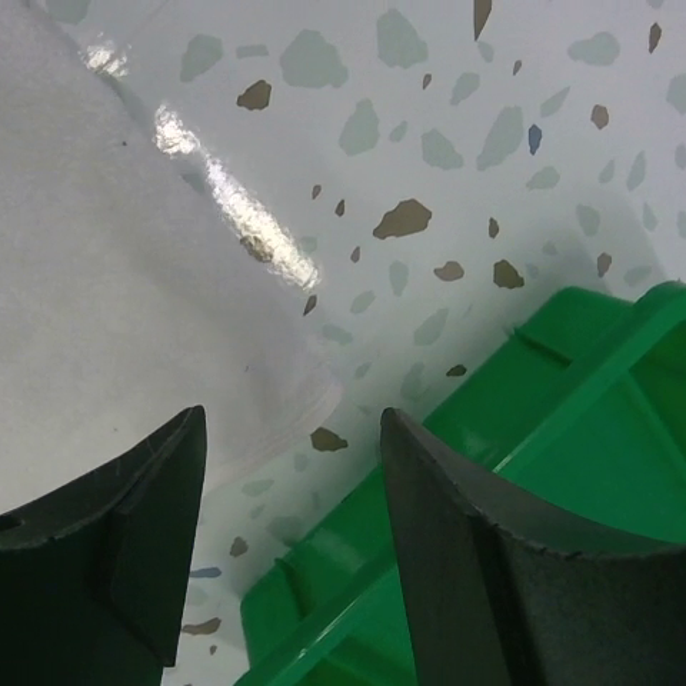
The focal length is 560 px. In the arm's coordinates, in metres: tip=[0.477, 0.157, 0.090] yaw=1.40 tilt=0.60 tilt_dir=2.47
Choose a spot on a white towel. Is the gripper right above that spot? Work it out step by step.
White towel: pixel (39, 293)
Going straight down, the gripper lands at: (232, 331)
Offset right in the picture ≈ -0.066 m
Offset up in the picture ≈ 0.020 m
Picture right, in the arm's axes = (cos(yaw), sin(yaw)) = (cos(1.40), sin(1.40)) = (0.170, 0.985)
Picture up, in the arm's axes = (-sin(yaw), cos(yaw)) = (-0.985, 0.170)
Move = offset right × picture right + offset up × picture up = -0.066 × (0.170, 0.985) + 0.020 × (-0.985, 0.170) = (-0.031, -0.062) m
Target = tip + move = (0.477, 0.157) + (-0.031, -0.062) = (0.446, 0.095) m
Length of the move = √((-0.031)² + (-0.062)²) = 0.069 m
Lined up (within 0.02 m)? 0.069 ≥ 0.02, so no
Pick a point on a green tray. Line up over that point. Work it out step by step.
Green tray: pixel (620, 435)
Going straight down, the gripper lands at: (232, 331)
Offset right in the picture ≈ 0.212 m
Offset up in the picture ≈ -0.081 m
Picture right, in the arm's axes = (cos(yaw), sin(yaw)) = (cos(1.40), sin(1.40)) = (0.170, 0.985)
Picture up, in the arm's axes = (-sin(yaw), cos(yaw)) = (-0.985, 0.170)
Move = offset right × picture right + offset up × picture up = 0.212 × (0.170, 0.985) + (-0.081) × (-0.985, 0.170) = (0.116, 0.195) m
Target = tip + move = (0.477, 0.157) + (0.116, 0.195) = (0.593, 0.352) m
Length of the move = √(0.116² + 0.195²) = 0.227 m
Lined up before the move (within 0.02 m)? 0.227 ≥ 0.02, so no
